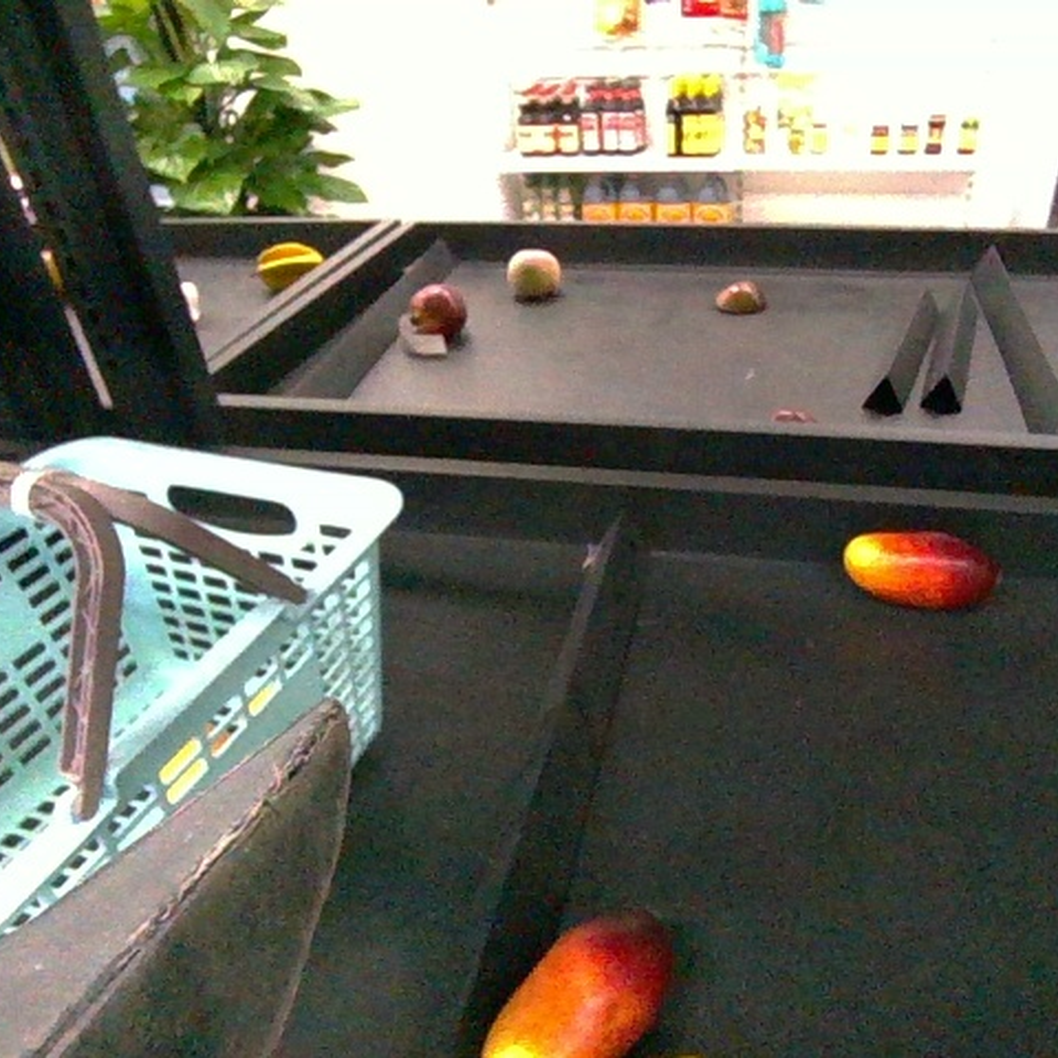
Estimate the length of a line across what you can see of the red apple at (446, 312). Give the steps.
Real size ≈ 7.9 cm
Edges: (411, 312), (466, 312)
Size in the image = 466 − 411 = 55 px
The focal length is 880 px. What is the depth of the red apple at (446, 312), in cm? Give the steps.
Distance from the camera = focal length × real size ÷ size in the image = 880 × 7.9 ÷ 55 = 126.4 cm
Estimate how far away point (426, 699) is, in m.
0.681
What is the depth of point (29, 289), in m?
0.821
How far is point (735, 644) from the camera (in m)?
0.722
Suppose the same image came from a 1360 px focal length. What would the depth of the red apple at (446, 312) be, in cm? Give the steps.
Distance from the camera = focal length × real size ÷ size in the image = 1360 × 7.9 ÷ 55 = 195.3 cm
